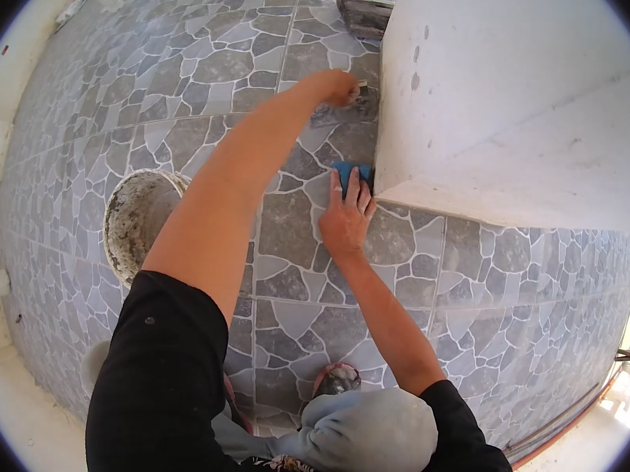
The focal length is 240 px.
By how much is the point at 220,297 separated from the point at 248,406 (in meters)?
0.551

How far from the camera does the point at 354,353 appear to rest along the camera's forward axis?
0.501 metres

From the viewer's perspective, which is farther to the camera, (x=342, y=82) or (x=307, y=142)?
(x=307, y=142)

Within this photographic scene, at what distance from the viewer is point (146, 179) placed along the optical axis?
0.348 m

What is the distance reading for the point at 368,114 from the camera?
47.6 cm

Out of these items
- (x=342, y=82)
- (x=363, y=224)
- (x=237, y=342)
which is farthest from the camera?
(x=237, y=342)

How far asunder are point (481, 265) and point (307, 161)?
478 millimetres

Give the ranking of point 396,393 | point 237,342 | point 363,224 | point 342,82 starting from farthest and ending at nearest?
point 237,342
point 363,224
point 342,82
point 396,393

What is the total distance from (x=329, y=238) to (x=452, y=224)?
29.0 centimetres

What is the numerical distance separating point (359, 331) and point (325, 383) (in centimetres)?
14.1

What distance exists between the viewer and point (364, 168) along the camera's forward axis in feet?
1.491

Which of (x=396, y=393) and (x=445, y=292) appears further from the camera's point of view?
(x=445, y=292)

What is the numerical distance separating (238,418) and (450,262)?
62.5cm

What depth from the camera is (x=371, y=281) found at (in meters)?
0.398

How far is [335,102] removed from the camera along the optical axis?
357 millimetres

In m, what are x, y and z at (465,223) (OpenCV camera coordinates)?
(0.351, -0.030, 0.490)

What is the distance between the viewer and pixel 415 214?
0.488 metres

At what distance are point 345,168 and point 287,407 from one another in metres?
0.589

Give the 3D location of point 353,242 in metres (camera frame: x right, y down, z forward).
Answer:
(0.072, 0.012, 0.450)

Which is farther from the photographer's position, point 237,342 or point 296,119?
point 237,342

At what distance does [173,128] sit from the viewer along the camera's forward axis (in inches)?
19.22

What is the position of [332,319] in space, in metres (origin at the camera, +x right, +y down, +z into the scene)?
(0.037, 0.178, 0.498)

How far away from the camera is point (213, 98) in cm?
47.8
